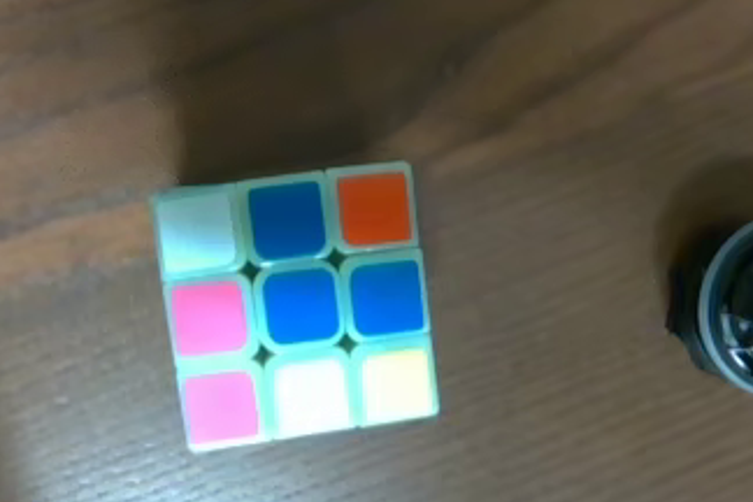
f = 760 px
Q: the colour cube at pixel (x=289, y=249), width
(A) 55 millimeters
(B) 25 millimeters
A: (A) 55 millimeters
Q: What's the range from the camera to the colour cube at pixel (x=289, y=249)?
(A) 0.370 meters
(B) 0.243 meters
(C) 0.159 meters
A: (C) 0.159 meters
